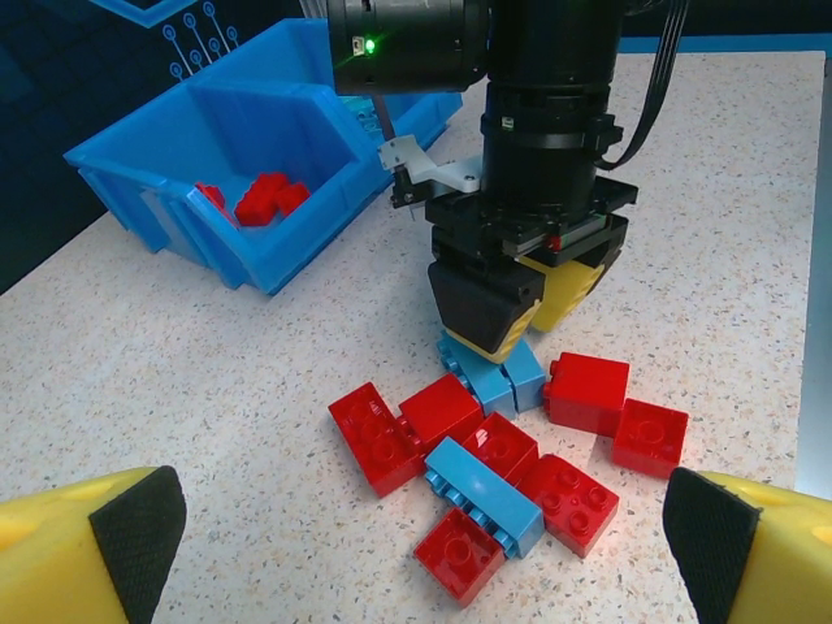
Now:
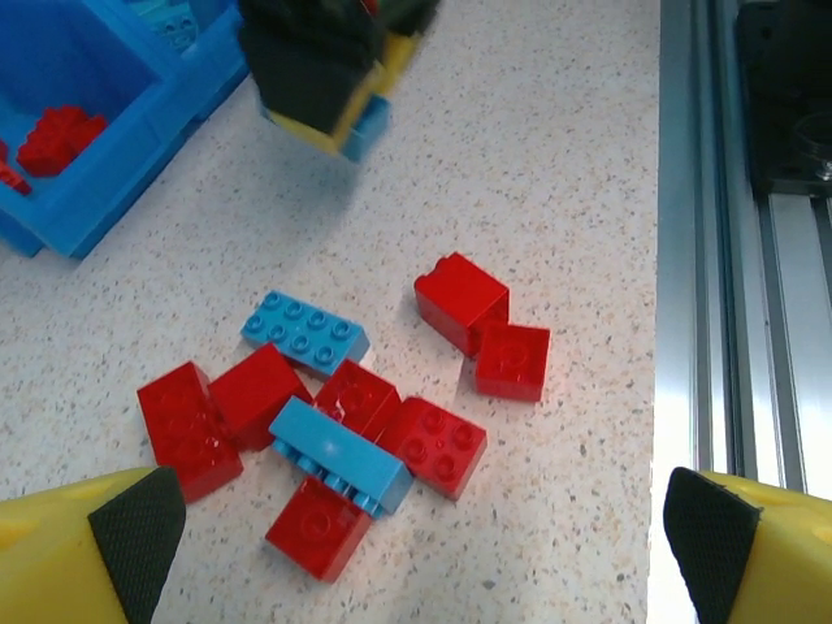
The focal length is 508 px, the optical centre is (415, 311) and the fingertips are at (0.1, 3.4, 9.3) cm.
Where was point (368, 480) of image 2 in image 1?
[509, 520]
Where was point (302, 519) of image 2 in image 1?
[446, 544]
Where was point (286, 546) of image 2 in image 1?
[430, 565]
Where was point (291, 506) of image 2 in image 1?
[438, 530]
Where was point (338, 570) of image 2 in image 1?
[470, 597]
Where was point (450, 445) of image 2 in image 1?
[584, 503]
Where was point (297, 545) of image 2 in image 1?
[439, 566]
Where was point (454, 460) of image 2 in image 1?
[587, 518]
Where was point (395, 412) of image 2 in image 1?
[534, 466]
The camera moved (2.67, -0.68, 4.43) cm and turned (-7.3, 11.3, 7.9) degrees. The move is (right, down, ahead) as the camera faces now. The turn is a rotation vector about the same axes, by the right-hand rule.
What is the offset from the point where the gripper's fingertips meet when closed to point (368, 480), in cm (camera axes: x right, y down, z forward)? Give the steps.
Match in image 1: (509, 520)
Lens distortion: small
Corrected for the turn = (509, 520) rotated by (7.3, -11.3, -7.9) degrees = (428, 437)
Shift in x = 428 − 368 = 60 px
Pixels from centre = 428 − 415 = 13 px
Depth = (focal length × move right − pixels from centre × move ahead) / shift = (508 × 2.67 − 13 × 4.43) / 60 = (1356.36 − 57.59) / 60 = 1298.77 / 60 = 21.6 cm
Right of the camera = (x − centre x) × depth / focal length = (368 − 415) × 21.6 / 508 = -2.0 cm
Down from the camera = (y − centre y) × depth / focal length = (480 − 311) × 21.6 / 508 = 7.2 cm
From the fingertips = (right, down, depth) − fingertips = (-2.0, 7.2, 21.6) − (0.1, 3.4, 9.3) = (-2.1, 3.8, 12.3) cm
Between the fingers? no
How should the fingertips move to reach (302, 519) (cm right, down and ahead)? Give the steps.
Match in image 1: (446, 544)
Lens distortion: small
Corrected for the turn = (446, 544) rotated by (7.3, -11.3, -7.9) degrees = (373, 471)
Shift in x = 373 − 302 = 71 px
Pixels from centre = 373 − 415 = -42 px
Depth = (focal length × move right − pixels from centre × move ahead) / shift = (508 × 2.67 − (-42) × 4.43) / 71 = (1356.36 − (-186.06)) / 71 = 1542.42 / 71 = 21.7 cm
Right of the camera = (x − centre x) × depth / focal length = (302 − 415) × 21.7 / 508 = -4.8 cm
Down from the camera = (y − centre y) × depth / focal length = (519 − 311) × 21.7 / 508 = 8.9 cm
From the fingertips = (right, down, depth) − fingertips = (-4.8, 8.9, 21.7) − (0.1, 3.4, 9.3) = (-4.9, 5.5, 12.4) cm
Between the fingers? no
